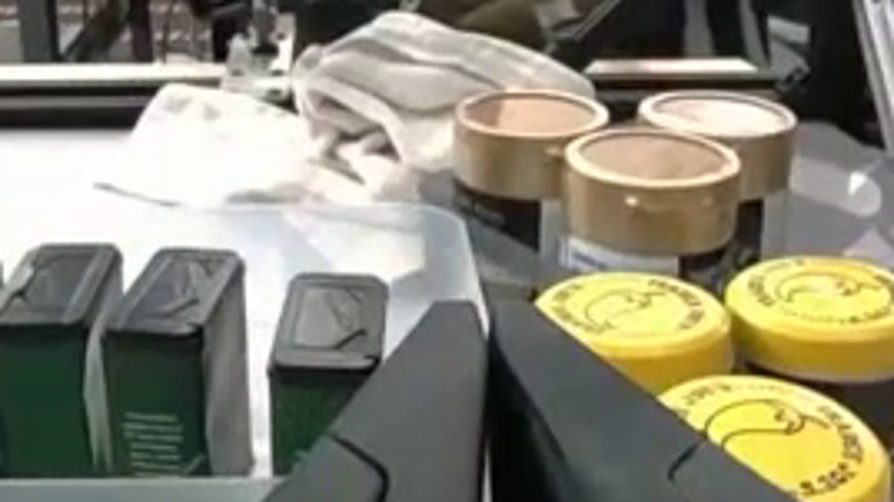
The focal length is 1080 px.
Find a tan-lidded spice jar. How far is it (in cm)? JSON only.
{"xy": [646, 177], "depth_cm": 32.5}
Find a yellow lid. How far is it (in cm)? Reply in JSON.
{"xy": [772, 423], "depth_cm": 22.1}
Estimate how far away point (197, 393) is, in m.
0.32
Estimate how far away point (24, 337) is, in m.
0.31
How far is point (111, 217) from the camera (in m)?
0.61
